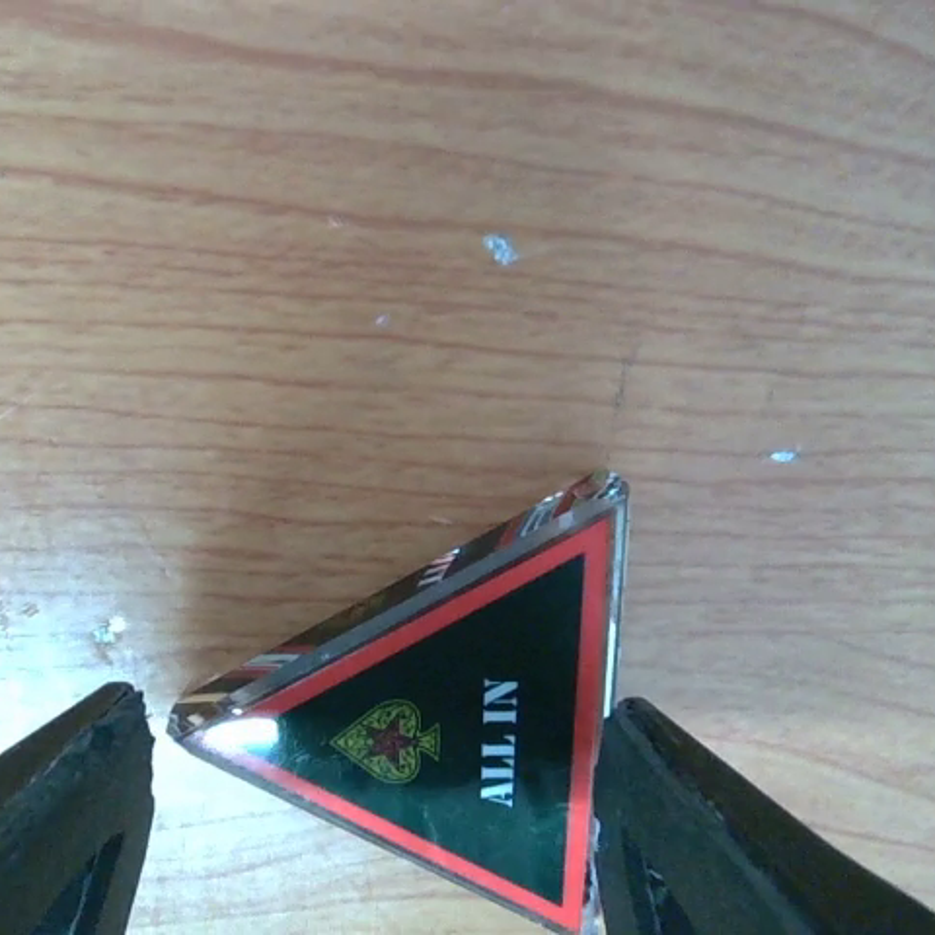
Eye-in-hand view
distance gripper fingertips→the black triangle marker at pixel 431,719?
0.3 in
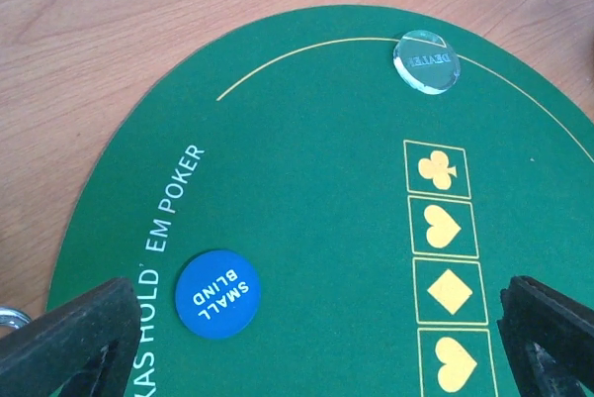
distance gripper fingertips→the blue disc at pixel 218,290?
5.7 in
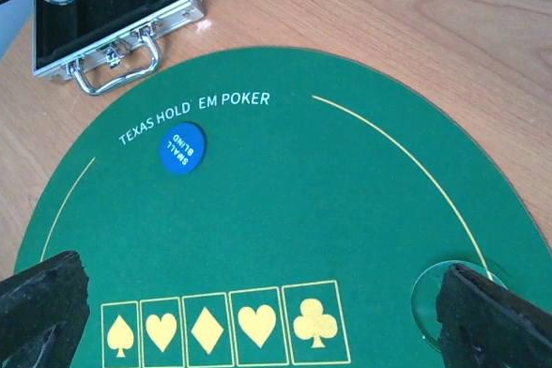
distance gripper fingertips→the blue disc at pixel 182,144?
10.1 in
